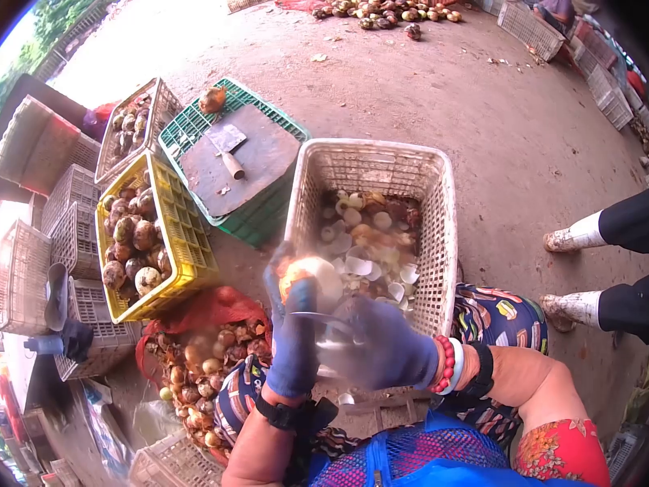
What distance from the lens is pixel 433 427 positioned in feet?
0.79

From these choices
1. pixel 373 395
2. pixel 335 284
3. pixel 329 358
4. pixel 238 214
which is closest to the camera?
pixel 329 358

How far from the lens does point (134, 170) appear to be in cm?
72.6

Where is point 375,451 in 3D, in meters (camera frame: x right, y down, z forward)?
(0.068, 0.262, 0.231)

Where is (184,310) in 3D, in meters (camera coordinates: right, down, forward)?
(-0.449, 0.208, 0.694)

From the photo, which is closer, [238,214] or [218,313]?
[238,214]

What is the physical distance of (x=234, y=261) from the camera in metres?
0.89

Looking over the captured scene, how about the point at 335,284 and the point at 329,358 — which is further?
the point at 335,284

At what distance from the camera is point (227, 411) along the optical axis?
287mm

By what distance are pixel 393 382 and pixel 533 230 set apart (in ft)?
3.04

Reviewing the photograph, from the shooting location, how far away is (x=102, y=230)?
659mm

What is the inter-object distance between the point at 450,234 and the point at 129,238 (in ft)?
2.90

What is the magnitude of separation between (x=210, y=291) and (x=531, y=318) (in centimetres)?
79.9

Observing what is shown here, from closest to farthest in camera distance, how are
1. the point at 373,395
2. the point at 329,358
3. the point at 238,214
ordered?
the point at 329,358 → the point at 238,214 → the point at 373,395

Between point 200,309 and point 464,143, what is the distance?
1.14 meters

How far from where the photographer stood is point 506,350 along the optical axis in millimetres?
230

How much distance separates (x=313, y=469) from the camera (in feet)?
0.90

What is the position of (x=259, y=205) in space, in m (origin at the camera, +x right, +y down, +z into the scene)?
(-0.172, -0.102, 0.645)

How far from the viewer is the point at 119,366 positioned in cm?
75.6

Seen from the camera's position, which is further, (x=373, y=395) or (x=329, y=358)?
(x=373, y=395)

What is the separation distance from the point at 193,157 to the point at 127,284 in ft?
1.48

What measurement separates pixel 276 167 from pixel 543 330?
0.63 metres

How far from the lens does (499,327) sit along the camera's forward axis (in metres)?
0.29
